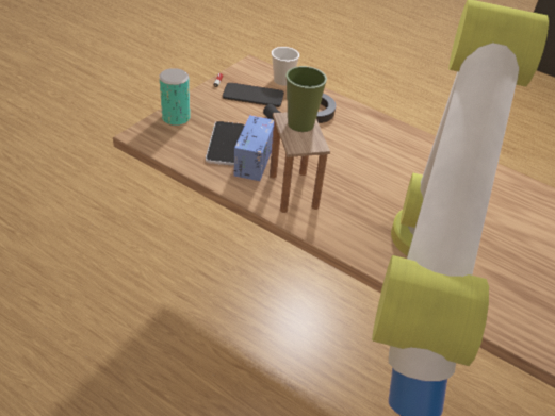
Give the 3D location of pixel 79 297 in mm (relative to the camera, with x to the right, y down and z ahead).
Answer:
(-596, 269, 1842)

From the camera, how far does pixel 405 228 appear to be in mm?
1172

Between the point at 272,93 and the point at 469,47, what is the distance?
80.2cm

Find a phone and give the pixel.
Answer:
[252,94]

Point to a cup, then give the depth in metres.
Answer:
(283, 63), 1.526 metres

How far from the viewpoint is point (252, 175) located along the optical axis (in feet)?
4.223

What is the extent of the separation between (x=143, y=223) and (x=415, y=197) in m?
1.227

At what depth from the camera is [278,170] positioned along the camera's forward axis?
132.7 centimetres

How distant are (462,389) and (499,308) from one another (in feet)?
2.302

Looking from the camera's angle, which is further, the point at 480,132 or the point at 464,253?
the point at 480,132

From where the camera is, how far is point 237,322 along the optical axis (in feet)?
5.934

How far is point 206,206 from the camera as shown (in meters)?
2.160

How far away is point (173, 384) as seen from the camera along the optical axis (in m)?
1.653

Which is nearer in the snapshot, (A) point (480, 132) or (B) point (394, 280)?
(B) point (394, 280)

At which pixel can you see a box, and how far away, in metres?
[254,148], 1.249 metres

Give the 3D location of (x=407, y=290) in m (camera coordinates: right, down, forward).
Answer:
(0.145, 0.092, 0.647)

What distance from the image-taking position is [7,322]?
5.789 feet

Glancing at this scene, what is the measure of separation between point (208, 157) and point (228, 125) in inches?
5.30

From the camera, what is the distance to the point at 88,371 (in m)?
1.667

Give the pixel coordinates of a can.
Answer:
(175, 96)
